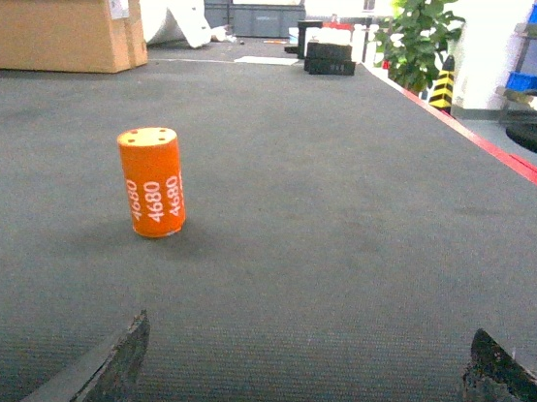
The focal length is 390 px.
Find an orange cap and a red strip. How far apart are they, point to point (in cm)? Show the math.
Orange cap: at (152, 180), depth ~ 30.0 cm
Red strip: at (494, 149), depth ~ 58.2 cm
Offset across the image ~ 44.5 cm
Depth offset = 58.2 - 30.0 = 28.2 cm
Distance = sqrt(offset across the image**2 + depth offset**2) = sqrt(44.5**2 + 28.2**2) = 52.7 cm
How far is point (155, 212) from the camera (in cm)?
31.5
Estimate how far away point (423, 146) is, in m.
0.578
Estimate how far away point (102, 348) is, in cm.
8.6
